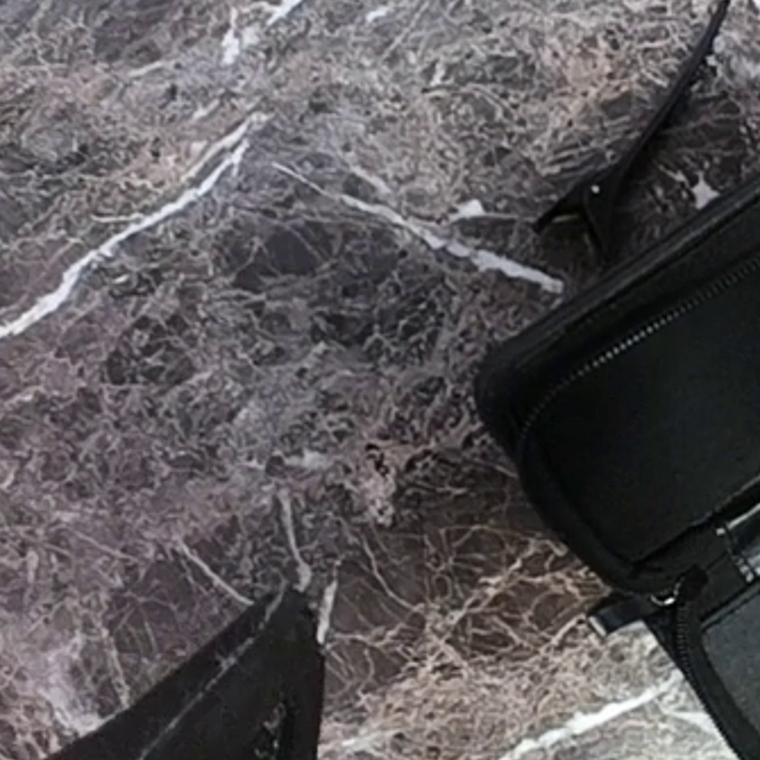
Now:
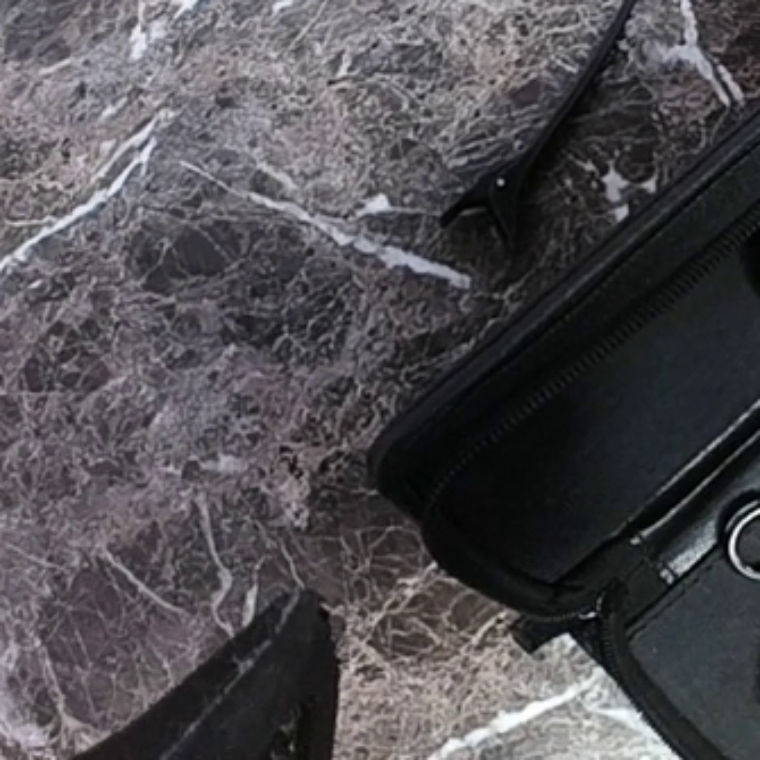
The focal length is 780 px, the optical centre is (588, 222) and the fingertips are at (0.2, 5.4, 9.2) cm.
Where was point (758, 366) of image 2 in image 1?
out of view
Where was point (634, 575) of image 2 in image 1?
[714, 566]
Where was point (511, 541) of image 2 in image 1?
[599, 501]
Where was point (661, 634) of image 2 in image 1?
[734, 630]
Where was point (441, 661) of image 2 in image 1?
[520, 660]
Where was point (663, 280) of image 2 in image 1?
out of view
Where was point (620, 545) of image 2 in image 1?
[704, 533]
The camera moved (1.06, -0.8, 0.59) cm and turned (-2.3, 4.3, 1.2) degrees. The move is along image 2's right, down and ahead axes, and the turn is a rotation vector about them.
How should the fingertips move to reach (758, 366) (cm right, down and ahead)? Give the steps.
Match in image 1: out of view, so can't triangulate
Depth ≈ 21.1 cm
Right of the camera = (x - centre x) × depth / focal length = (758 - 588) × 21.1 / 780 = 4.6 cm
Down from the camera = (y - centre y) × depth / focal length = (366 - 222) × 21.1 / 780 = 3.9 cm
Offset = (right, down, depth) - fingertips = (4.6, 3.9, 21.1) - (0.2, 5.4, 9.2) = (4.4, -1.5, 11.9) cm
If I closed now, would that point be between the fingertips? no
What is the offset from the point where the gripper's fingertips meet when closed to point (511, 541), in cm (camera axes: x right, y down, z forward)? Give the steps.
Match in image 1: (599, 501)
Lens distortion: too large to triangulate
Depth ≈ 18.5 cm
Right of the camera ≈ -1.9 cm
Down from the camera ≈ 8.0 cm
Offset = (right, down, depth) - fingertips = (-1.9, 8.0, 18.5) - (0.2, 5.4, 9.2) = (-2.1, 2.6, 9.3) cm
If I closed now, would that point be between the fingertips? no
